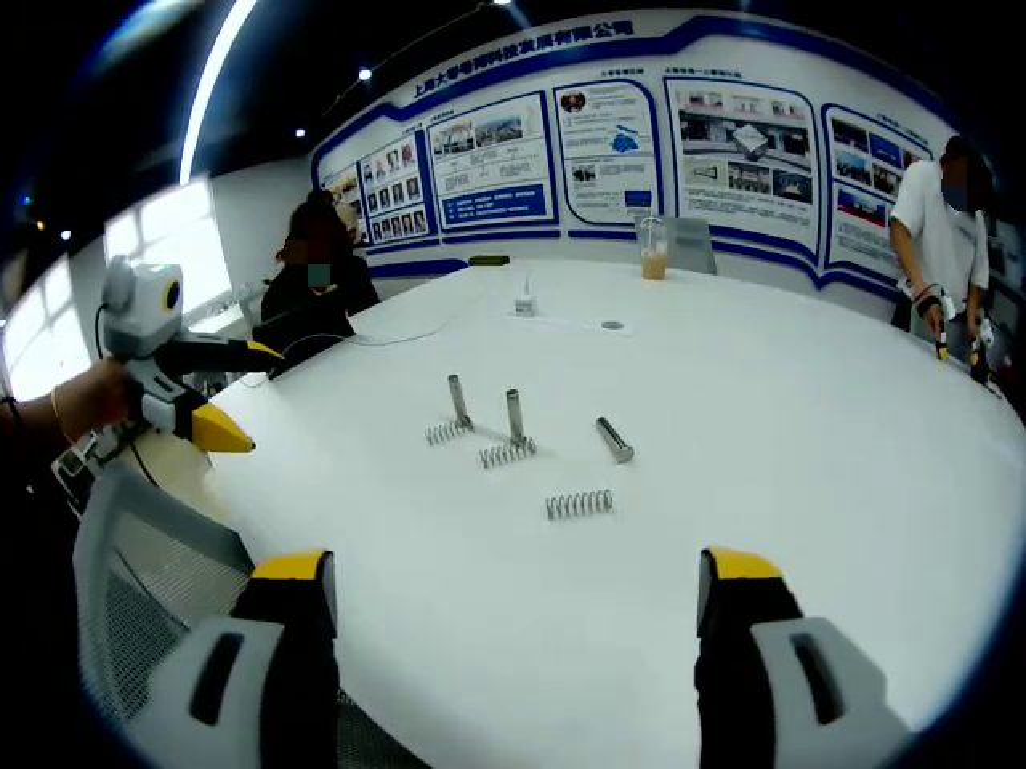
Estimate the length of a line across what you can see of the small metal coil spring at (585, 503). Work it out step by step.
Real span ≈ 5.1 cm
Edge pixels: (547, 509), (611, 500)
Span in pixels = √((611 − 547)² + (509 − 500)²) = 65 px
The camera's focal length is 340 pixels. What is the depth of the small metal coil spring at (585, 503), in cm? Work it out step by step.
Depth = focal length × real span / span in pixels = 340 × 5.1 / 65 = 26.7 cm
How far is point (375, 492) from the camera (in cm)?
28.9
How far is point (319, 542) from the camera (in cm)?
23.7
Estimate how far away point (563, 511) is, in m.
0.26
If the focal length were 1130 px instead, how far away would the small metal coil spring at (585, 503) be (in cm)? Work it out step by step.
Depth = focal length × real span / span in pixels = 1130 × 5.1 / 65 = 88.7 cm
